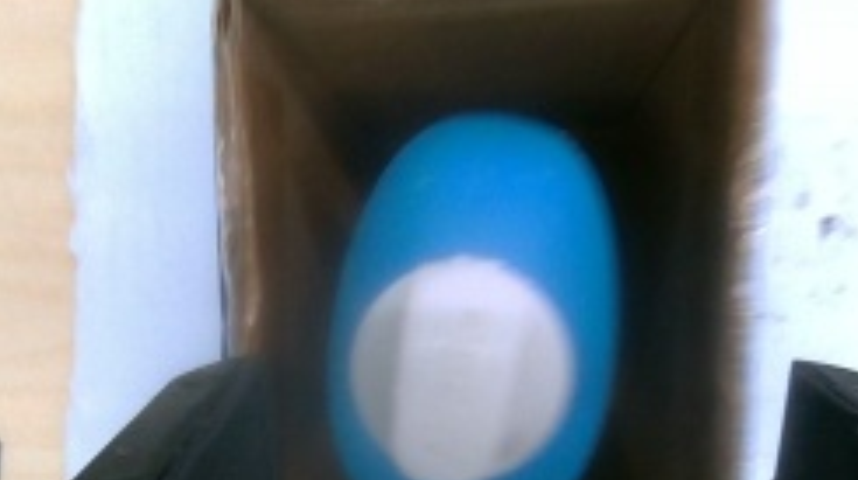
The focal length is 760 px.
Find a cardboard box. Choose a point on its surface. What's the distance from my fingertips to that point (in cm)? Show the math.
Where the fingertips would meet: pixel (514, 405), depth ~ 11.4 cm
Cardboard box: pixel (555, 12), depth ~ 15.5 cm
Ahead = object depth - fingertip depth = 15.5 - 11.4 = 4.1 cm
Right of the fingertips ~ 1.2 cm
Down from the fingertips ~ -7.7 cm
Distance = sqrt(ahead**2 + right**2 + down**2) = sqrt(4.1**2 + 1.2**2 + (-7.7)**2) = 8.8 cm
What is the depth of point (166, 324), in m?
0.32
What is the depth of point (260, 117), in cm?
15.2
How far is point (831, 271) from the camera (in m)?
0.29
